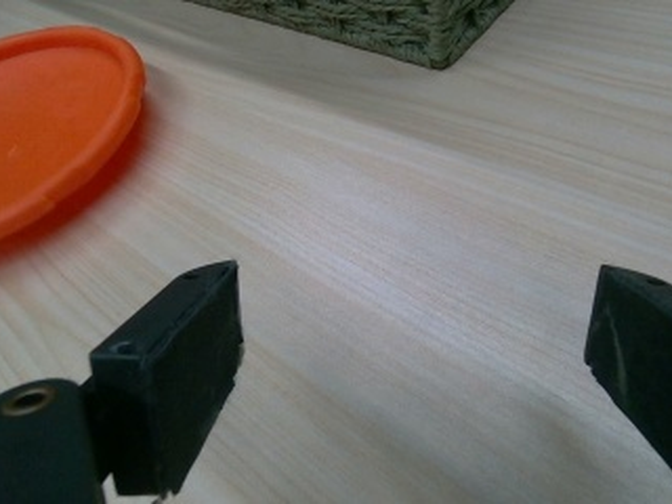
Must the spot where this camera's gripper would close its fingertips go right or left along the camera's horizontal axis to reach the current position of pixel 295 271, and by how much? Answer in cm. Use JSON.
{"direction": "left", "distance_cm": 3.1}

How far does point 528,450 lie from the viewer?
11.2 centimetres

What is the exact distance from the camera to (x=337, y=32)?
0.23 meters

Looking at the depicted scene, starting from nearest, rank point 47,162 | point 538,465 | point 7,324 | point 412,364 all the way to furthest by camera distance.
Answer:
point 538,465 < point 412,364 < point 7,324 < point 47,162

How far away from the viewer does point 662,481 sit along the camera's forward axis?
10.1cm

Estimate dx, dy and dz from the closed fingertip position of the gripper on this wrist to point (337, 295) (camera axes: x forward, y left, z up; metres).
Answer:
(0.039, 0.016, -0.008)

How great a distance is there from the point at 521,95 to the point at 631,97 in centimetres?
4.1

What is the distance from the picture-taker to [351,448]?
0.403ft

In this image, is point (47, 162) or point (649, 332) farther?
point (47, 162)

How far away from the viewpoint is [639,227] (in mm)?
138

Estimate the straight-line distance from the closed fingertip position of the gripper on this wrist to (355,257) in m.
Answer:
0.05

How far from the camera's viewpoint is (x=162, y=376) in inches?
2.57

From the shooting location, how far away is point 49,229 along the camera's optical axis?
20.1 cm

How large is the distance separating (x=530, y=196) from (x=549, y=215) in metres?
0.01

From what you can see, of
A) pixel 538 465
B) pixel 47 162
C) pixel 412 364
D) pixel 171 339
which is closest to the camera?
pixel 171 339

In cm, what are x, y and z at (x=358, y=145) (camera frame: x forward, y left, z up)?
(18.8, -0.9, 4.4)

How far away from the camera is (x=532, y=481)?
0.354ft

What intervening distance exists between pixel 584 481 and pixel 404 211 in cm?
9.8

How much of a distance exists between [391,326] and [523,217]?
59 millimetres

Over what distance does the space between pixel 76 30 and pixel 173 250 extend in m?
0.16

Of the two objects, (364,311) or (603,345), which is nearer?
(603,345)

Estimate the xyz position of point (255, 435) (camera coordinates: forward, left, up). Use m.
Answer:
(0.131, 0.023, -0.052)

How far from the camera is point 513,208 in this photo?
0.15 meters

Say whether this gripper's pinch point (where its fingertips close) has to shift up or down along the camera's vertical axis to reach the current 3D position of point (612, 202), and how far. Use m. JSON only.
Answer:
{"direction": "up", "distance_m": 0.023}

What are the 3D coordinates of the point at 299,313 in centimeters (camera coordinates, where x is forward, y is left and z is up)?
(15.0, 1.2, -2.0)

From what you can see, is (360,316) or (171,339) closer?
(171,339)

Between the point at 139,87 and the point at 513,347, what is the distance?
0.638 ft
